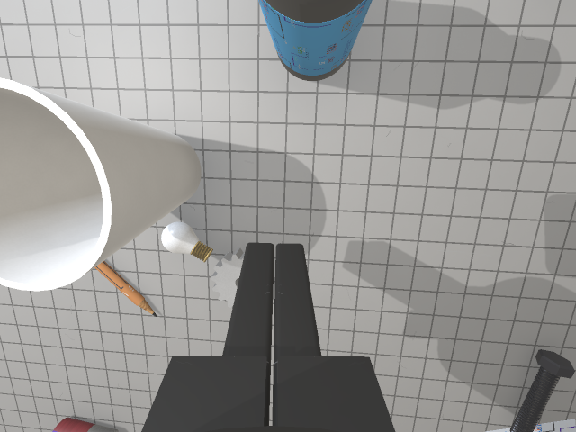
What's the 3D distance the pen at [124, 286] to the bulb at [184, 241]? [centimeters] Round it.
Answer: about 8 centimeters
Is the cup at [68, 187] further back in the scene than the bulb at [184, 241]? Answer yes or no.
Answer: no
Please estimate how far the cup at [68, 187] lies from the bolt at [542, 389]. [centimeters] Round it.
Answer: about 35 centimeters
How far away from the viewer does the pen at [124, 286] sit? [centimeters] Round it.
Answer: about 22 centimeters
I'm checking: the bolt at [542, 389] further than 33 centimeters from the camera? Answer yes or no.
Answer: no
